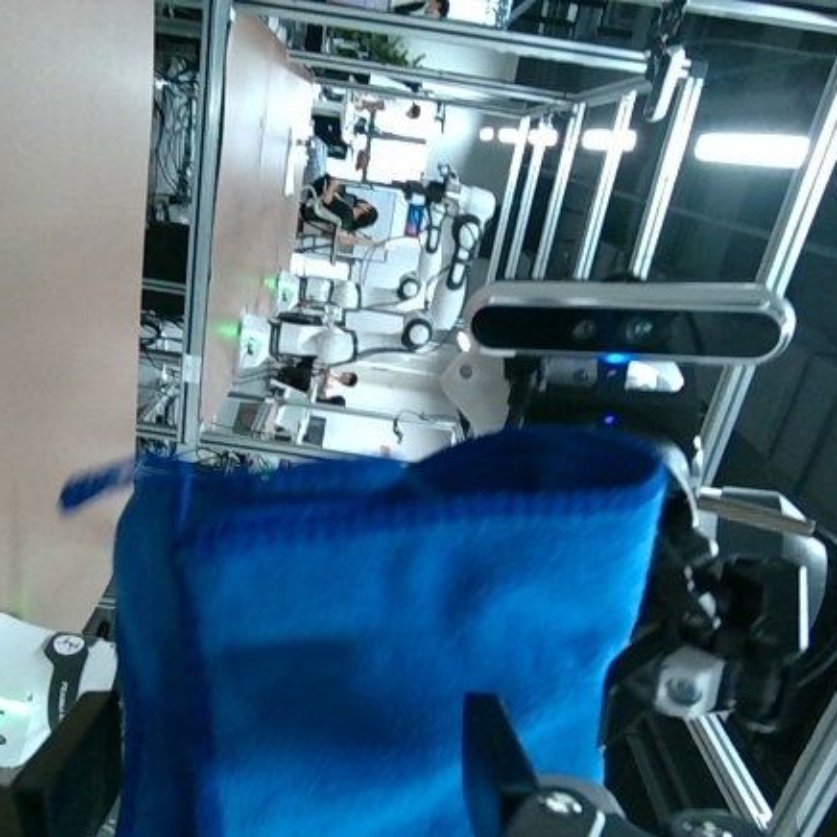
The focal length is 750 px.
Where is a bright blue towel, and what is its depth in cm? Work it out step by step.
Position in the image: (317, 609)
Edge pixels: (121, 674), (603, 674)
Apparent size = 603 - 121 = 482 px
Physical size ≈ 10.3 cm
Depth = focal length · physical size / apparent size = 750 · 10.3 / 482 = 16.0 cm
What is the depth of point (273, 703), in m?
0.148
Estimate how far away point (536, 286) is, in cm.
31.6
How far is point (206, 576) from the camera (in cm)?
13.7
